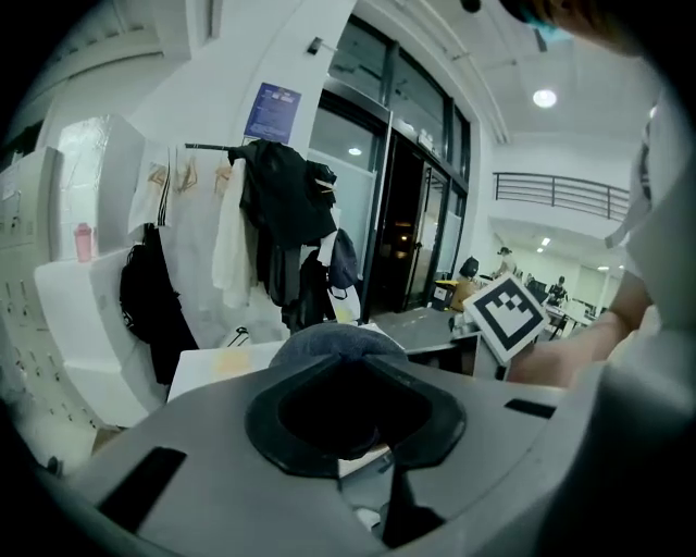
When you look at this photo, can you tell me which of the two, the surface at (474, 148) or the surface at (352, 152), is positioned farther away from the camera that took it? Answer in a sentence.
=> Given the surface at (474, 148) and the surface at (352, 152), the farther one from the lens is the surface at (474, 148).
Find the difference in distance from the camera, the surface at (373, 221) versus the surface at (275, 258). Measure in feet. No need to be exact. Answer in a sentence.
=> From the viewpoint, the surface at (373, 221) is farther than the surface at (275, 258) by approximately 3ft.
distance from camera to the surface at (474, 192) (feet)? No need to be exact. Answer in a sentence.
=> Seen from the camera, the surface at (474, 192) lies at a depth of 9ft.
